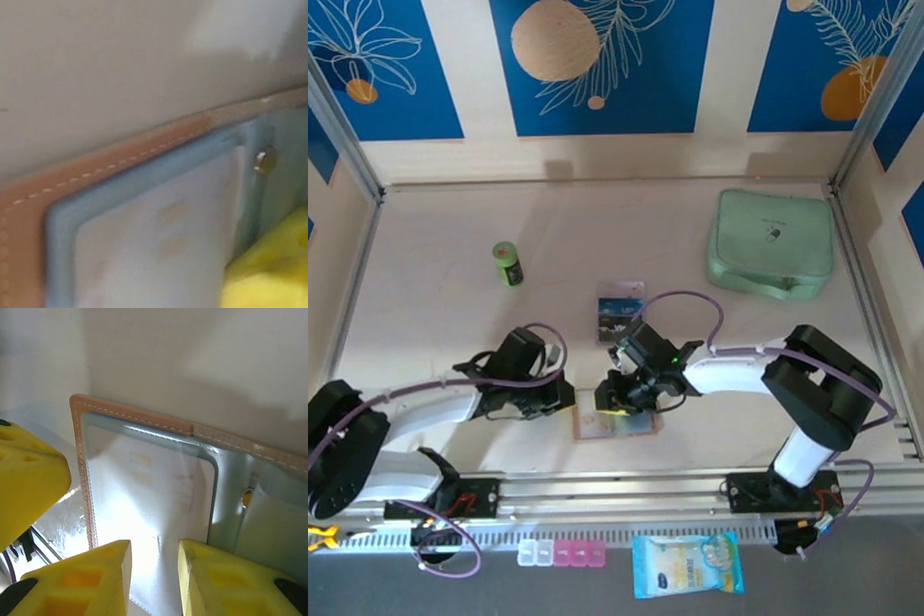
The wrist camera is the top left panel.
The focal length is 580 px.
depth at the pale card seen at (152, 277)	12.1 cm
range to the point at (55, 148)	9.6 cm
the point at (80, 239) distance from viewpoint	10.0 cm
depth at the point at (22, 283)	9.5 cm
